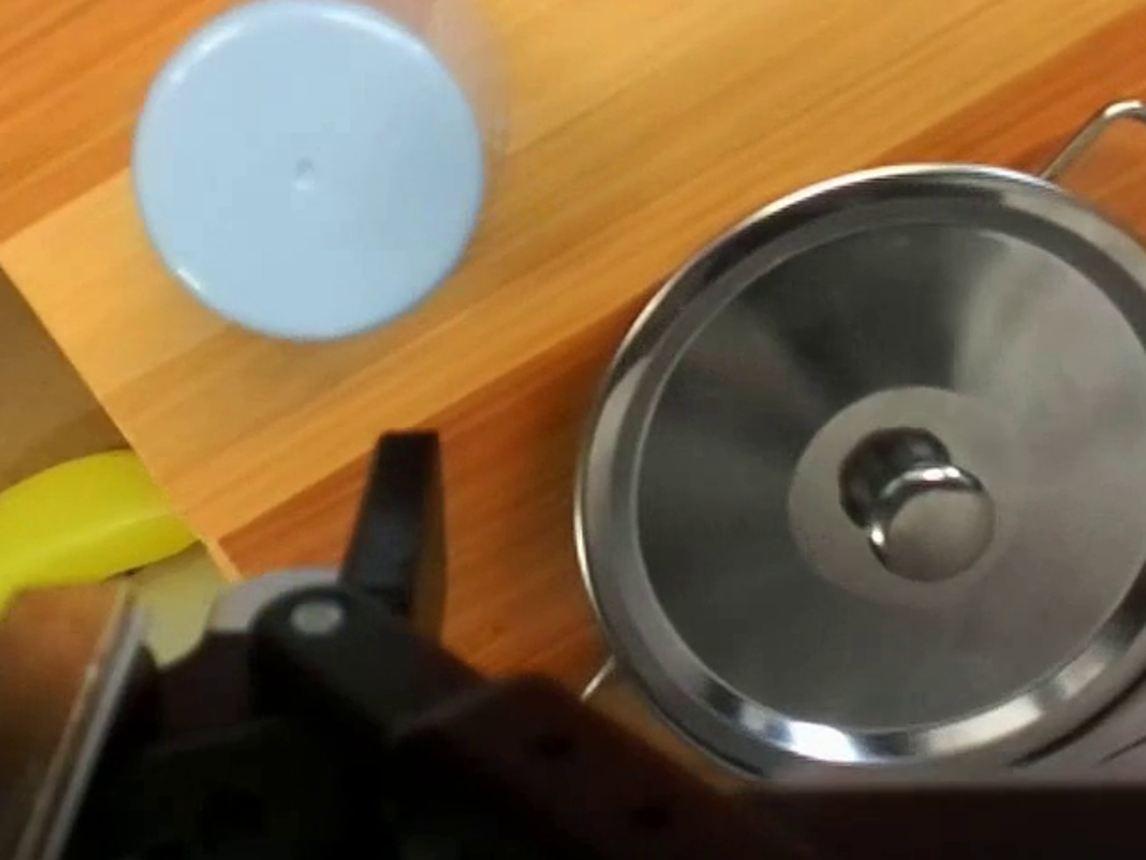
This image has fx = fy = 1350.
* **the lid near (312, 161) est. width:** 0.038 m
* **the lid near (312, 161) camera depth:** 0.154 m
